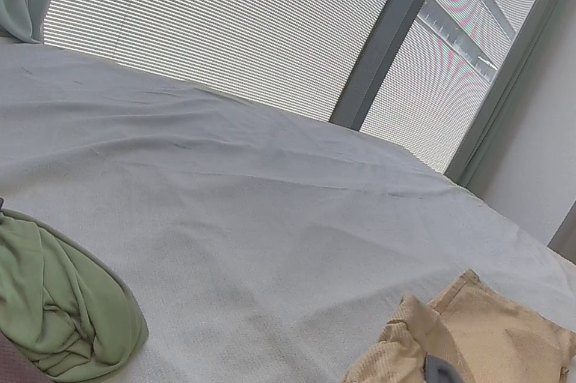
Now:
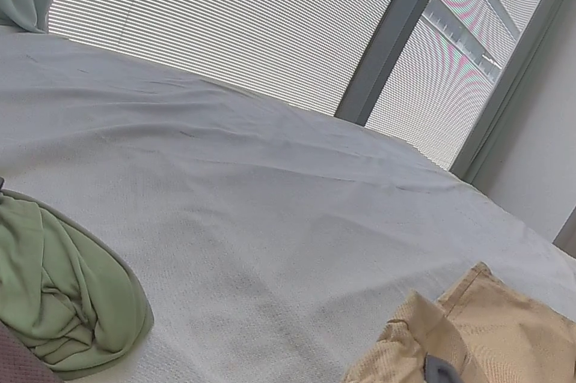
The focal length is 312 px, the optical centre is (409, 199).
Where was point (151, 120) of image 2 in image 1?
[145, 133]
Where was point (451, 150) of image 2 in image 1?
[448, 152]
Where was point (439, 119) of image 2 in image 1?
[434, 123]
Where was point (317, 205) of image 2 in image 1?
[307, 215]
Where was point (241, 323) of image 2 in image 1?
[231, 334]
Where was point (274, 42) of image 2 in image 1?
[268, 49]
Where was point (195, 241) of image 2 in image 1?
[188, 254]
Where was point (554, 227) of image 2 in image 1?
[551, 227]
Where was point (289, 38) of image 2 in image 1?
[283, 45]
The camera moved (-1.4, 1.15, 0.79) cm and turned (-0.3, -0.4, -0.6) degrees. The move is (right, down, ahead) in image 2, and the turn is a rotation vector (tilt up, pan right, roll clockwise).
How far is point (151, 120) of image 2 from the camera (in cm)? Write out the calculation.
In image 1: (145, 133)
Lens distortion: too large to triangulate
Depth by eye ≈ 39.7 cm
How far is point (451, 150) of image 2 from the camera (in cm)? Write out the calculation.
In image 1: (448, 152)
Lens distortion: small
Corrected for the turn = (448, 152) rotated by (0.3, 0.4, 0.6) degrees = (451, 151)
Disparity in y = 151 - 150 = 1 px, too small to triangulate
Depth by eye ≈ 217.8 cm
